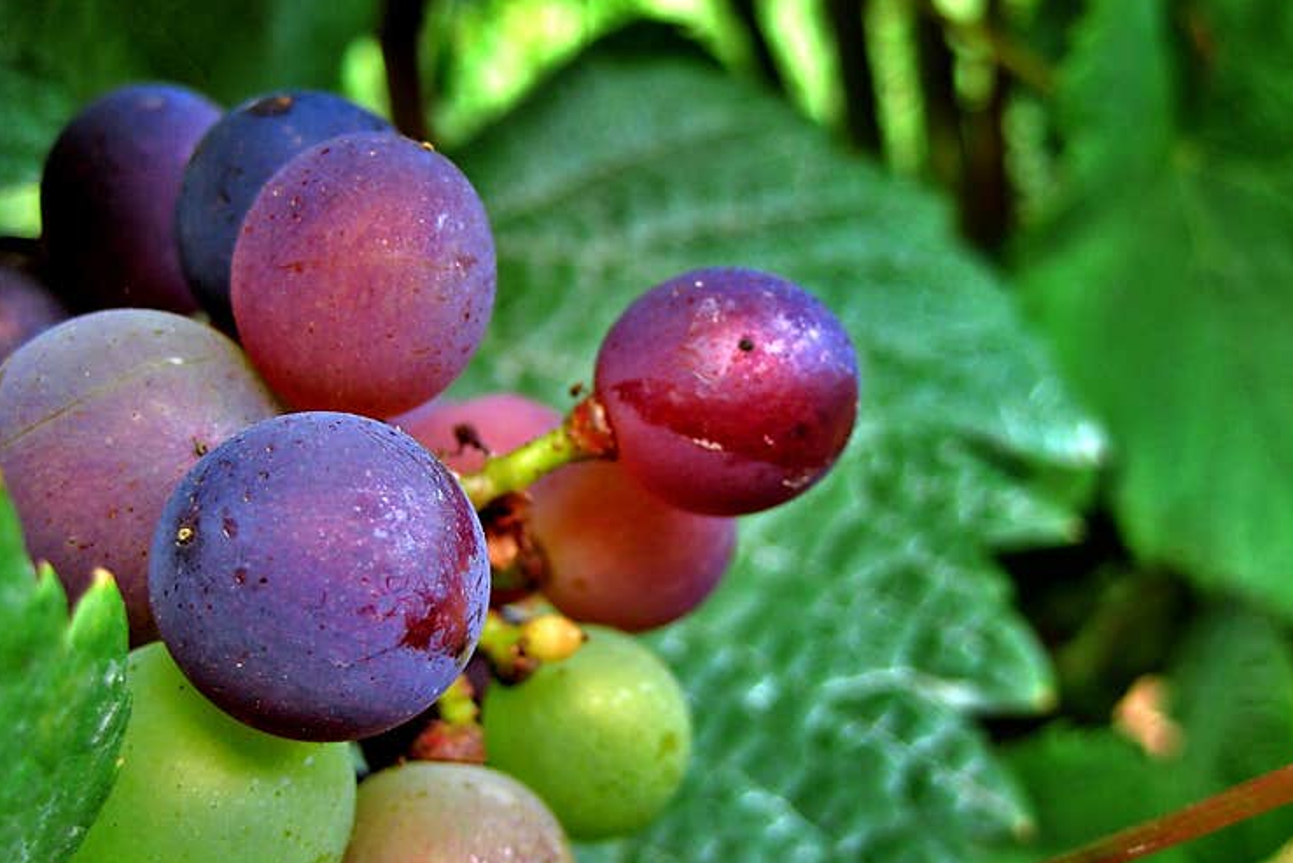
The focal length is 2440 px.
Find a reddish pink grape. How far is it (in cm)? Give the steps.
Location: (319, 576)
Edge pixels: (151, 545), (487, 611)
Span in the image = √((487 - 151)² + (611 - 545)²) = 342 px
Actual span ≈ 1.5 cm
Depth = focal length · actual span / span in the image = 2440 · 1.5 / 342 = 10.7 cm
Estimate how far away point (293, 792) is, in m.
0.118
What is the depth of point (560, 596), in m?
0.139
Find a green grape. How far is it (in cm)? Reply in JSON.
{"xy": [209, 825], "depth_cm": 11.6}
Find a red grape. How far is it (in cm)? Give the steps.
Location: (109, 435)
Edge pixels: (28, 550), (196, 322)
Span in the image = √((196 - 28)² + (550 - 322)²) = 283 px
Actual span ≈ 1.4 cm
Depth = focal length · actual span / span in the image = 2440 · 1.4 / 283 = 12.1 cm
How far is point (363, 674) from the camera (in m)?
0.110
